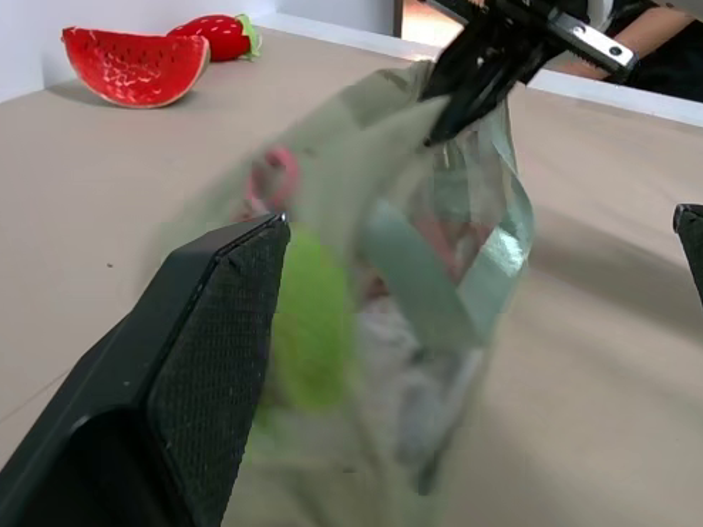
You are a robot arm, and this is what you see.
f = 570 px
For a 0.04 m opening, is the watermelon slice at 141,71 narrow enough? -> no
Estimate the actual length of the watermelon slice at 141,71. -> about 0.133 m
